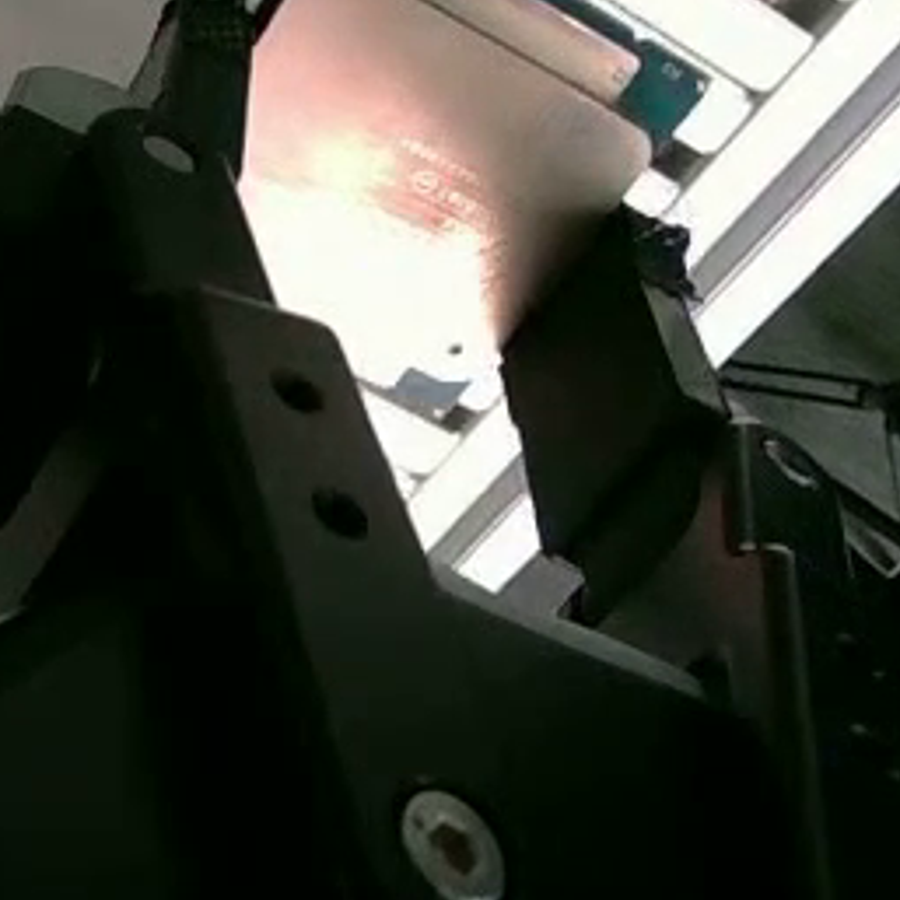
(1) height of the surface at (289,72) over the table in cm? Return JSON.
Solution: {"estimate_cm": 12.1}
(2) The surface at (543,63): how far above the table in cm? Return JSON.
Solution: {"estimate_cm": 11.9}
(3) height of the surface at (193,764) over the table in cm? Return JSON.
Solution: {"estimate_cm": 20.1}
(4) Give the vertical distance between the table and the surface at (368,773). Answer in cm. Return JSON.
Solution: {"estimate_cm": 20.6}
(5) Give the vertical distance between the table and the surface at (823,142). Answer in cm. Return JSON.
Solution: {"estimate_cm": 0.0}
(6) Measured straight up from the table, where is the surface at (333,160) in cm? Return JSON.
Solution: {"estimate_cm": 12.1}
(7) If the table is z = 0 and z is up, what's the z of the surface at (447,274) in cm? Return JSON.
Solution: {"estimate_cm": 12.2}
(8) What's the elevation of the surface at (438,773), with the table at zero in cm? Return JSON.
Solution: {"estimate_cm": 20.4}
